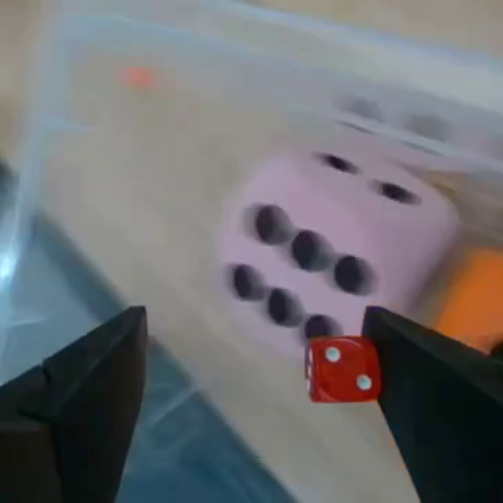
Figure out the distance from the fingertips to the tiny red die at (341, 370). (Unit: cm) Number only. 2.2
